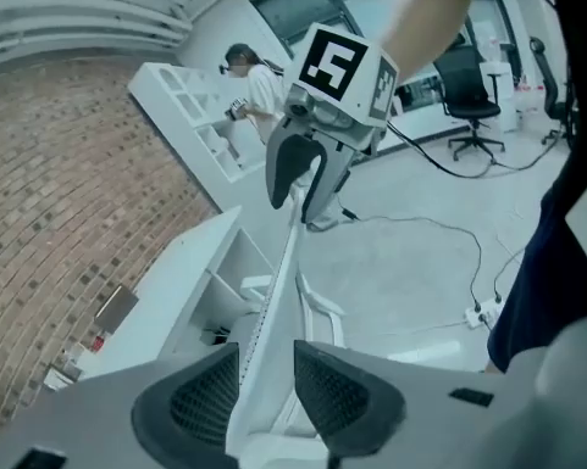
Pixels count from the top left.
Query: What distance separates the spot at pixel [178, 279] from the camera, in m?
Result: 0.563
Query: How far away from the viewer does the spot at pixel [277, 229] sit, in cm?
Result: 158.4
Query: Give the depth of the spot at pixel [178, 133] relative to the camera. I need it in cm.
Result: 111.3
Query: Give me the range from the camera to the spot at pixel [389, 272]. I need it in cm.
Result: 102.0
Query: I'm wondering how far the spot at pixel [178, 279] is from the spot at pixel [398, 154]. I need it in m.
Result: 2.586
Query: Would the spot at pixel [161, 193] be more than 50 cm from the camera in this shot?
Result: yep
